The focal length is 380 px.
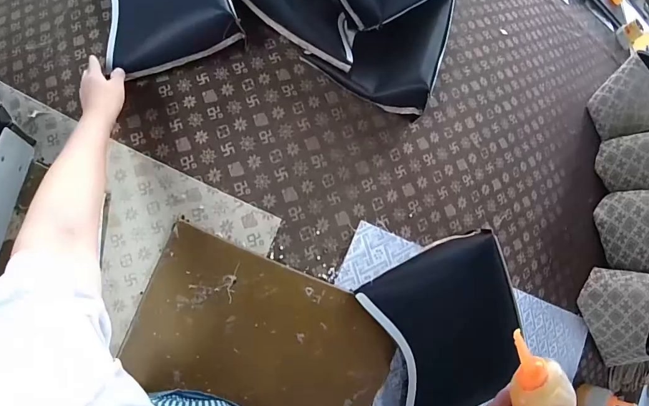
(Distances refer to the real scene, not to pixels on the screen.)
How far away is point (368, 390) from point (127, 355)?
14.93 inches

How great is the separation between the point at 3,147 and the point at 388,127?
2.082 ft

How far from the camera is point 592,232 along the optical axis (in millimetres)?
791

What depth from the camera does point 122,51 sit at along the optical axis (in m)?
0.533

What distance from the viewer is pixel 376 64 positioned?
635 millimetres

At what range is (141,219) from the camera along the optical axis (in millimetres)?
534

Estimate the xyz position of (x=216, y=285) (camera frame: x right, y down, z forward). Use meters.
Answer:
(-0.155, 0.125, 0.542)

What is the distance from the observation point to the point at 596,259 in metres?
0.775

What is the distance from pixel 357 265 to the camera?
616mm

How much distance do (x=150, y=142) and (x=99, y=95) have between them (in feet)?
0.433

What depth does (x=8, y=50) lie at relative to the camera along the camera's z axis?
50.8 centimetres

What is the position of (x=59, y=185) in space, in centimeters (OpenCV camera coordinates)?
(-25.4, -1.0, 30.5)

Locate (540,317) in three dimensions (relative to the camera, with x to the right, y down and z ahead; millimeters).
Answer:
(469, 255, 702)

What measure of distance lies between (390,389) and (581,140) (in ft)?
2.475

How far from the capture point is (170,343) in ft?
1.652

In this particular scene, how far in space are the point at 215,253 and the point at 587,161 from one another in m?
0.909

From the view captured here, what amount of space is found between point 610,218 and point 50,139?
117.4 centimetres

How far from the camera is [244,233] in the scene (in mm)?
575
